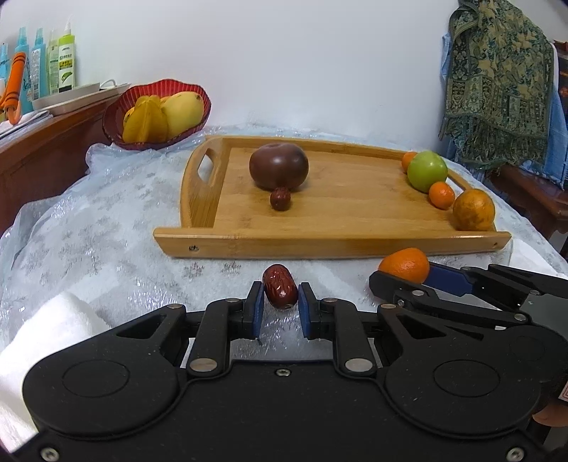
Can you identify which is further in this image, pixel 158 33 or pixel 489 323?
pixel 158 33

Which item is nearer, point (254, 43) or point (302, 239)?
point (302, 239)

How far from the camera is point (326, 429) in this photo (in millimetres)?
40

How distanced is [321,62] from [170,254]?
2.114ft

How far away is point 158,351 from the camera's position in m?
0.061

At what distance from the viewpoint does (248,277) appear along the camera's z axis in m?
0.200

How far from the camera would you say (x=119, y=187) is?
303mm

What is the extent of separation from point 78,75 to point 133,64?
0.200 metres

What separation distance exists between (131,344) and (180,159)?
356 millimetres

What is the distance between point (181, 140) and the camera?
0.414m

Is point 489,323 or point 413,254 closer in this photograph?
point 489,323

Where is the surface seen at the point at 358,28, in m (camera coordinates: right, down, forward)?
(0.208, -0.532, 0.555)

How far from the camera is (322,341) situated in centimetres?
16.1

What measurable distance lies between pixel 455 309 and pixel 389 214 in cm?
18.1

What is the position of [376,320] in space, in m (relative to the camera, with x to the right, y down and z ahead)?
(0.036, 0.037, 0.093)

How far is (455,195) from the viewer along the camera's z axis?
1.044 ft

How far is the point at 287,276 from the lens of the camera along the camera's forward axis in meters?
0.162

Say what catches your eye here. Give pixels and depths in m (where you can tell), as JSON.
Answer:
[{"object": "red basket", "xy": [117, 107], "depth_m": 0.428}, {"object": "dull orange fruit", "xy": [474, 210], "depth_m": 0.231}, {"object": "wooden tray", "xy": [330, 227]}, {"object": "brown cabinet", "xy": [39, 164]}, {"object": "red date", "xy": [280, 199], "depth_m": 0.252}, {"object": "green apple", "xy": [427, 171], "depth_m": 0.312}]
